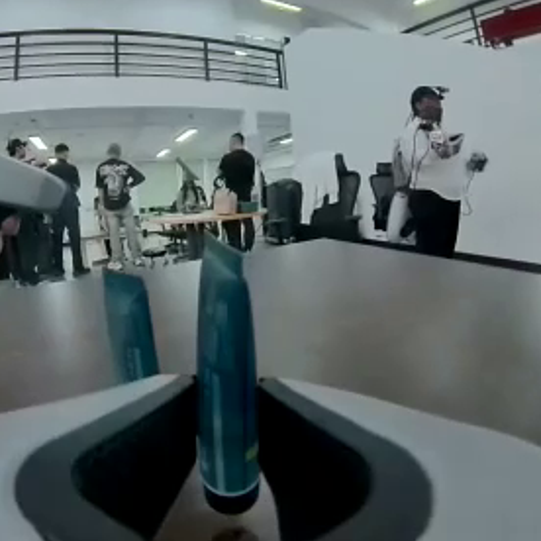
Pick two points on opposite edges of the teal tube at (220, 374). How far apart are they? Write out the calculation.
Real size: about 2.0 cm
Edges: (196, 375), (255, 373)
Size in pixels = sqrt((255 - 196)^2 + (375 - 373)^2) = 59 px
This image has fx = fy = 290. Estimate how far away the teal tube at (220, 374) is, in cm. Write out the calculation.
Depth = focal length * real size / size in pixels = 290 * 2.0 / 59 = 9.8 cm
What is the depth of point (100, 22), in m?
3.851
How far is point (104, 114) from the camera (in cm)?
425.3
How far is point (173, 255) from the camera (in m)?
4.399
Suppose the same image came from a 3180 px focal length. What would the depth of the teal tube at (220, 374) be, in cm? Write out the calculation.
Depth = focal length * real size / size in pixels = 3180 * 2.0 / 59 = 107.8 cm
